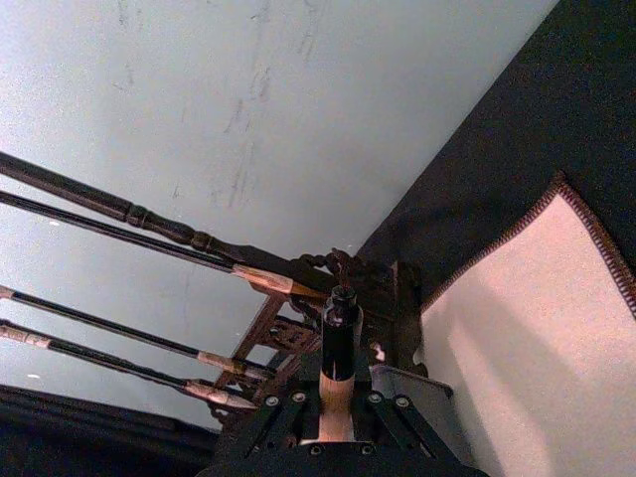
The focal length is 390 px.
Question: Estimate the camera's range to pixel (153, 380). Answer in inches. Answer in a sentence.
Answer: Measured from the camera, pixel (153, 380) is 15.5 in away.

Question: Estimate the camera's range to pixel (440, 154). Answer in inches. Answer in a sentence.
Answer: Measured from the camera, pixel (440, 154) is 13.6 in away.

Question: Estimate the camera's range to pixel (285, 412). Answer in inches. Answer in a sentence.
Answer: Measured from the camera, pixel (285, 412) is 5.0 in away.

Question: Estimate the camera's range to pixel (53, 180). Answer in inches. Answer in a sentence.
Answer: Measured from the camera, pixel (53, 180) is 8.8 in away.

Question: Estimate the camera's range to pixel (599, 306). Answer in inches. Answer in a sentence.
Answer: Measured from the camera, pixel (599, 306) is 6.2 in away.

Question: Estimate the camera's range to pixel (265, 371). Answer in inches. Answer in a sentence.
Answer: Measured from the camera, pixel (265, 371) is 13.9 in away.

